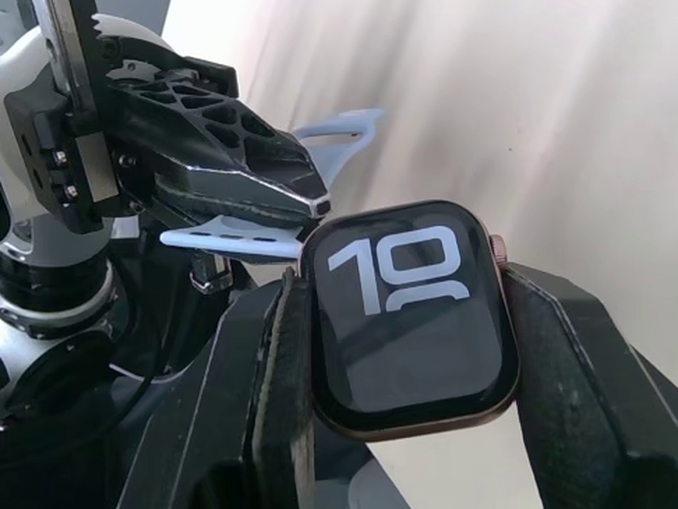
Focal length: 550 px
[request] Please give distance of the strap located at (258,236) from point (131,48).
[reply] Around 8.5 cm
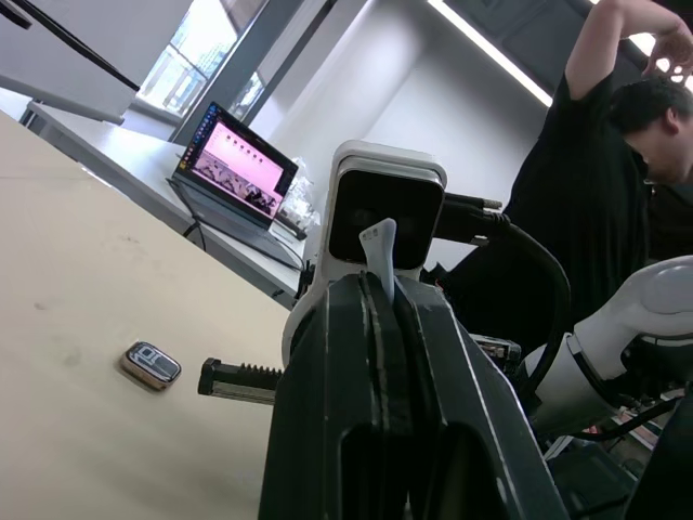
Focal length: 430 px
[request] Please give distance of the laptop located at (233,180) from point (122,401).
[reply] Around 114.7 cm
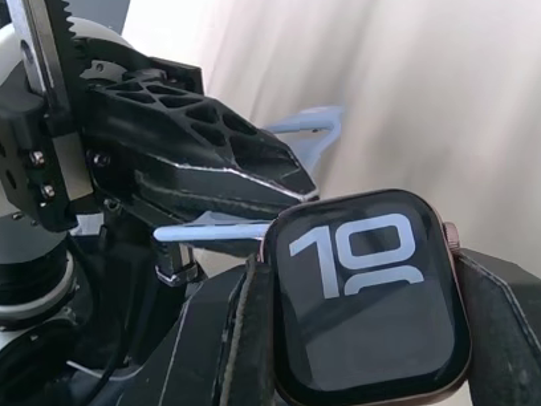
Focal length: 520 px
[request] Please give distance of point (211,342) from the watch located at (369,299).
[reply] Around 3.1 cm
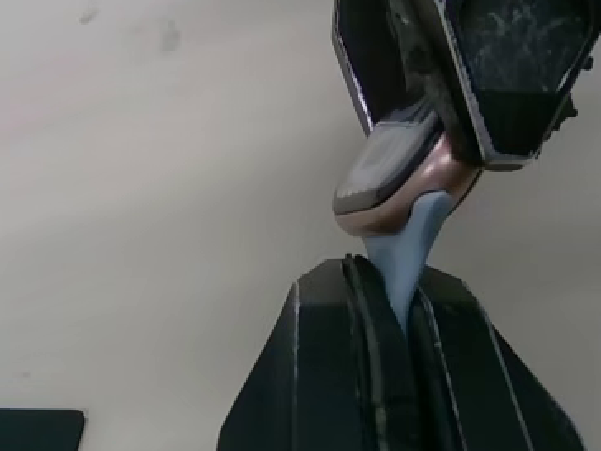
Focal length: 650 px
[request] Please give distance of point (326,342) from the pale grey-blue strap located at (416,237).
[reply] Around 1.7 cm
